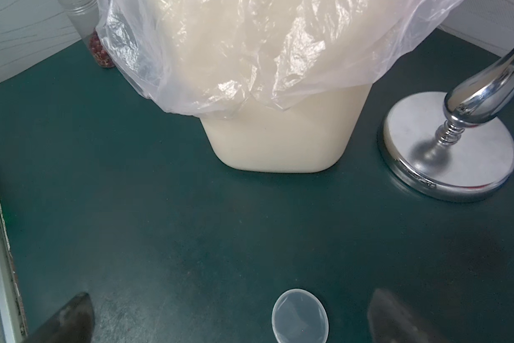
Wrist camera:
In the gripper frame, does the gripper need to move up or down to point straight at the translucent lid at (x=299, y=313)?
Down.
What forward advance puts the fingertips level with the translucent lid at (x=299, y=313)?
12.9 cm.
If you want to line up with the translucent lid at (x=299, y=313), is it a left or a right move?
Right.
